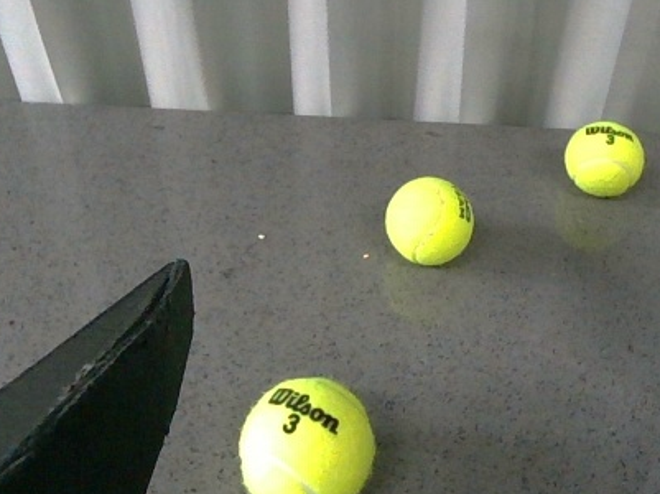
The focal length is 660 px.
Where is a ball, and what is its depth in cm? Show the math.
Pixel: (306, 438)
Endpoints: (241, 459), (373, 440)
Size in pixels = √((373 − 241)² + (459 − 440)²) = 133 px
True size ≈ 6.5 cm
Distance = focal length × true size ÷ size in pixels = 660 × 6.5 ÷ 133 = 32.3 cm
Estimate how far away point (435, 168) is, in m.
0.635
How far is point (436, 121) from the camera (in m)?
0.719
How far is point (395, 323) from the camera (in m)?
0.459
